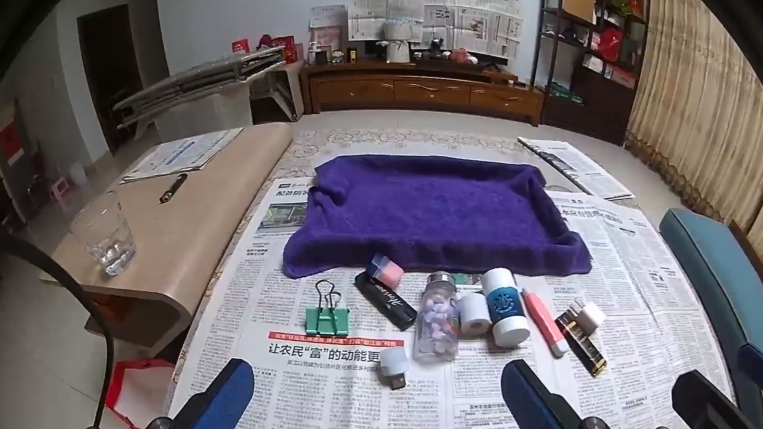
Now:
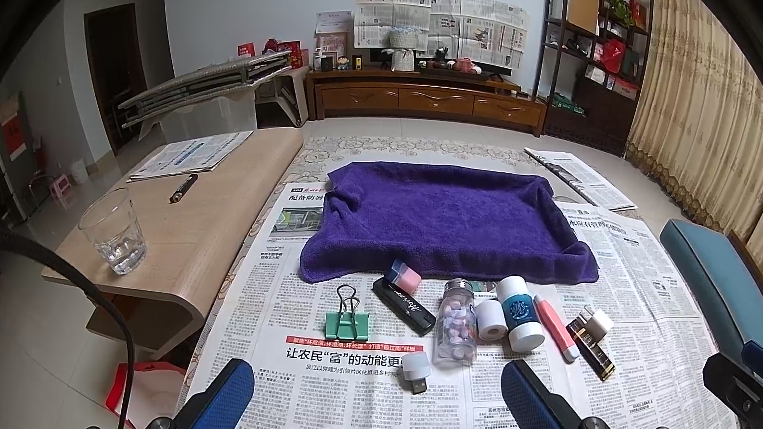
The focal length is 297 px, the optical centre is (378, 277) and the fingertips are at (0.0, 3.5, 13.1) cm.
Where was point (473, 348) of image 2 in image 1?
[455, 343]
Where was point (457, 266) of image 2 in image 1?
[441, 259]
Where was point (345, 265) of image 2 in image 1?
[328, 260]
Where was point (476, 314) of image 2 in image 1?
[458, 308]
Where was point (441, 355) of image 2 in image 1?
[422, 350]
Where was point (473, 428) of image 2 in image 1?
[453, 425]
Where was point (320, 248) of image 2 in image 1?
[302, 243]
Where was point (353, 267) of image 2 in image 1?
[336, 262]
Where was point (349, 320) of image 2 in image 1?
[329, 315]
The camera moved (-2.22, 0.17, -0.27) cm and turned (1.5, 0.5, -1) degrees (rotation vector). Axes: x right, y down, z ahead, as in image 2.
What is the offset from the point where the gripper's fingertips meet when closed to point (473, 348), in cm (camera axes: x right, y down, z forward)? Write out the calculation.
Match in image 1: (455, 343)
Lens distortion: too large to triangulate
Depth ≈ 25.1 cm
Right of the camera ≈ 8.5 cm
Down from the camera ≈ 6.3 cm
From the fingertips = (right, down, depth) - fingertips = (8.5, 6.3, 25.1) - (0.0, 3.5, 13.1) = (8.5, 2.8, 12.0) cm
Is that point where the fingertips would close? no
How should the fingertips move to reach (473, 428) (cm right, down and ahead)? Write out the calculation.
Match in image 1: (453, 425)
Lens distortion: too large to triangulate
Depth ≈ 22.1 cm
Right of the camera ≈ 8.1 cm
Down from the camera ≈ 12.9 cm
From the fingertips = (right, down, depth) - fingertips = (8.1, 12.9, 22.1) - (0.0, 3.5, 13.1) = (8.1, 9.4, 9.0) cm
Is that point where the fingertips would close? no
